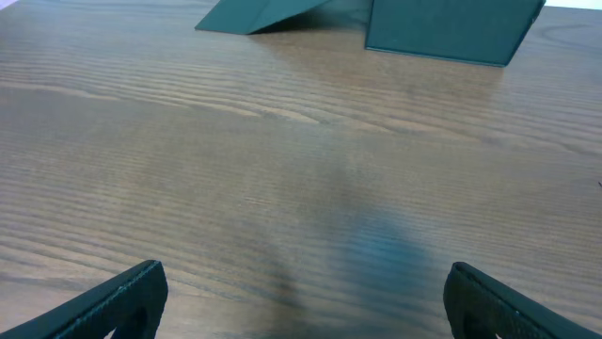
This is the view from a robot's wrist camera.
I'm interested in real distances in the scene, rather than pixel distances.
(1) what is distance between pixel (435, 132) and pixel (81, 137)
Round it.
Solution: 35 centimetres
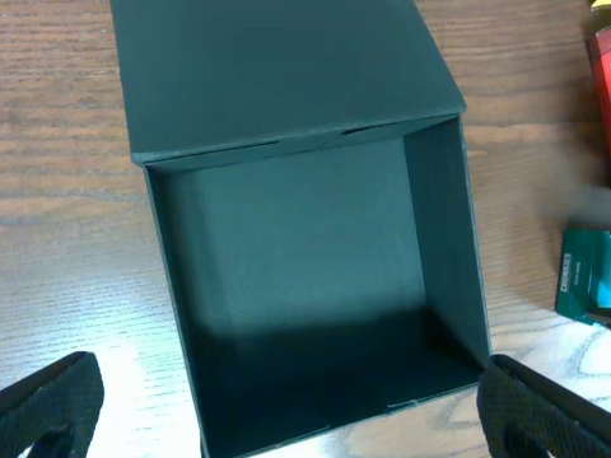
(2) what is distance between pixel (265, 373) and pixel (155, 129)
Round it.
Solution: 20 centimetres
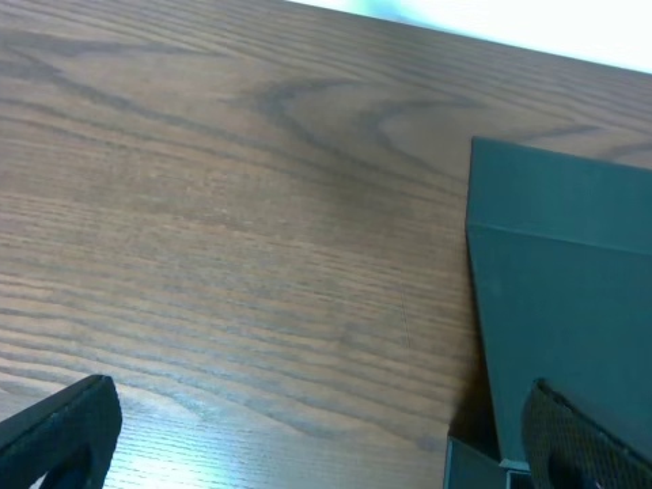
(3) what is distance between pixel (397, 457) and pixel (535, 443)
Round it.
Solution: 26 centimetres
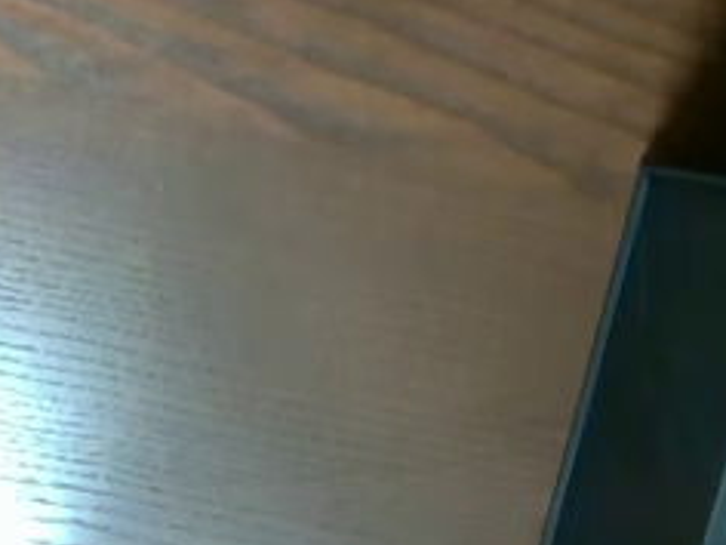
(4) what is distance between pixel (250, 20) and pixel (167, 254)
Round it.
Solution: 7 centimetres
